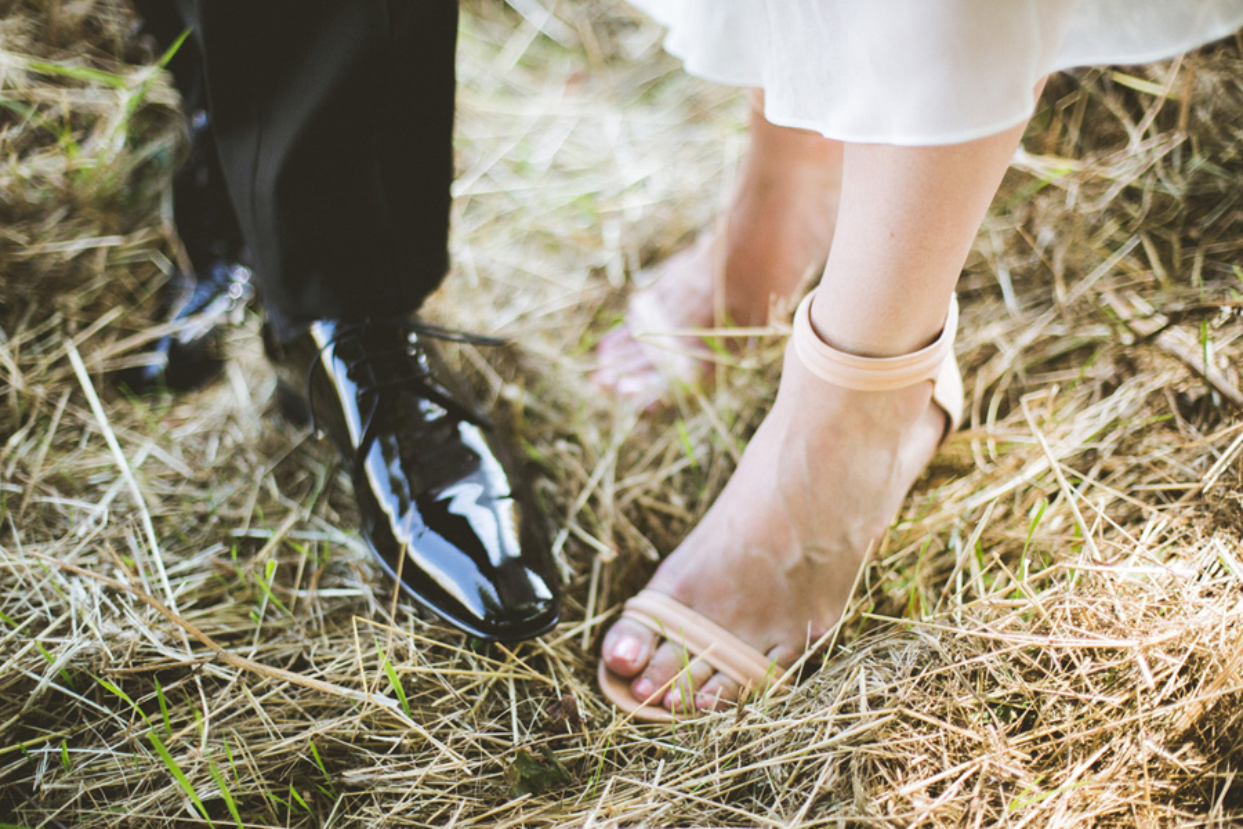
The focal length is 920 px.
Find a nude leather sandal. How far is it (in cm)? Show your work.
Position in the image: (710, 632)
Edges: (636, 719), (950, 300)
Span in pixels = sqrt((950 - 636)^2 + (719 - 300)^2) = 524 px
Physical span ≈ 23.8 cm
Depth = focal length * physical span / span in pixels = 920 * 23.8 / 524 = 41.8 cm
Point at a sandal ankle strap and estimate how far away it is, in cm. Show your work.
Position in the image: (872, 365)
Edges: (794, 353), (952, 357)
Span in pixels = sqrt((952 - 794)^2 + (357 - 353)^2) = 158 px
Physical span ≈ 6.6 cm
Depth = focal length * physical span / span in pixels = 920 * 6.6 / 158 = 38.4 cm
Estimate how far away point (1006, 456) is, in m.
0.48
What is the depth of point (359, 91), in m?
0.38
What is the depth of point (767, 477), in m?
0.42
